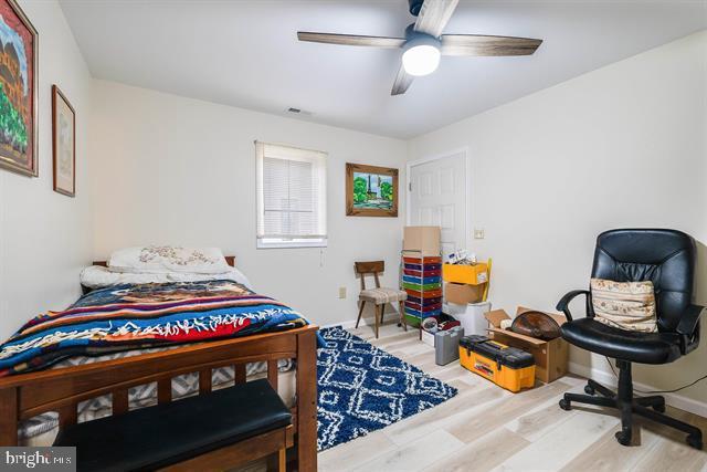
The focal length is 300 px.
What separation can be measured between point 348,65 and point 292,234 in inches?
71.5

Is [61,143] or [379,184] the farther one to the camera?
[379,184]

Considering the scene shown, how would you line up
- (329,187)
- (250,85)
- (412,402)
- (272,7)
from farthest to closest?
(329,187) > (250,85) > (412,402) > (272,7)

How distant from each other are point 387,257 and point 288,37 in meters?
2.75

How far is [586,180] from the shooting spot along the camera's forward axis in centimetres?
241

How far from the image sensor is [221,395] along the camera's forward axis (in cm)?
109

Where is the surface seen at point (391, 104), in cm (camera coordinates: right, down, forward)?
(37, -129, 296)

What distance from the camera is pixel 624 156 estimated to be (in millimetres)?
2211

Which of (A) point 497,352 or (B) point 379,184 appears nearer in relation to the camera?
(A) point 497,352

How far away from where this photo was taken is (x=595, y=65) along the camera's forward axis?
7.48 feet

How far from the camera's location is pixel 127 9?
1715 mm

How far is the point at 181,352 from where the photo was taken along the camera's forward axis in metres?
1.05

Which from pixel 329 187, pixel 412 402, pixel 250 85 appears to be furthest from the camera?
pixel 329 187

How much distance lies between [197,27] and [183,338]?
1.85 meters

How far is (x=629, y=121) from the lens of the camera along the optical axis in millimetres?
2188

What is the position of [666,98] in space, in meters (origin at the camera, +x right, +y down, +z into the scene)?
(2.10, -0.92, 2.02)

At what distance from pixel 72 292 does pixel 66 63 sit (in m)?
1.43

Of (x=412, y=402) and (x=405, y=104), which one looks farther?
(x=405, y=104)

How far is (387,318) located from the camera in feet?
12.9

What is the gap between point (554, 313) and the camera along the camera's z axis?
2.61 m

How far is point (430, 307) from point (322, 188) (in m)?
1.85

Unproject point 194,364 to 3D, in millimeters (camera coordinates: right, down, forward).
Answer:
(-575, 465, 1096)

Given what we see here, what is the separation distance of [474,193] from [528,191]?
571 millimetres
